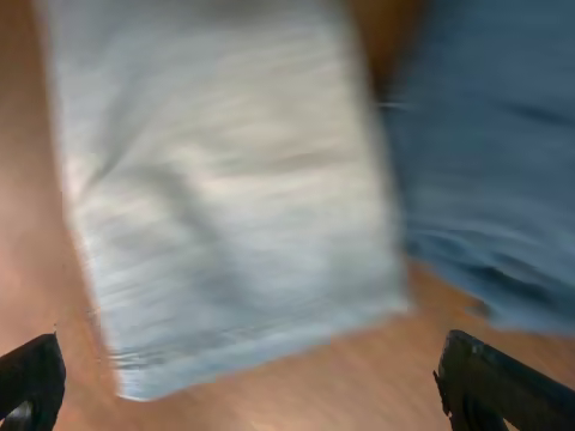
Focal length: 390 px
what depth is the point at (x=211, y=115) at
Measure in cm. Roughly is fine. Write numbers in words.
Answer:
Nineteen centimetres.
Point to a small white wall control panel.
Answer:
Not in view.
